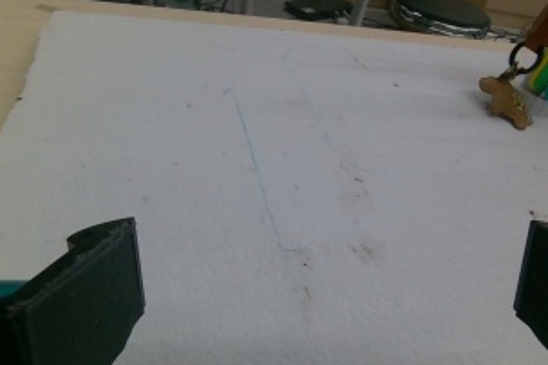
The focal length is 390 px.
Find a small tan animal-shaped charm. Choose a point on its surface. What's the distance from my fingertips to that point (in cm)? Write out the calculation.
Where the fingertips would meet: pixel (322, 239), depth ≈ 11.4 cm
Small tan animal-shaped charm: pixel (505, 105), depth ≈ 33.0 cm
Forward = object depth - fingertip depth = 33.0 - 11.4 = 21.6 cm
Right of the fingertips ≈ 17.3 cm
Down from the fingertips ≈ -9.9 cm
Straight-line distance = sqrt(forward^2 + right^2 + down^2) = sqrt(21.6^2 + 17.3^2 + (-9.9)^2) = 29.4 cm
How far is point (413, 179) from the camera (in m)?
0.250
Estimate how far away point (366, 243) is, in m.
0.205
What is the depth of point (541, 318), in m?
0.087
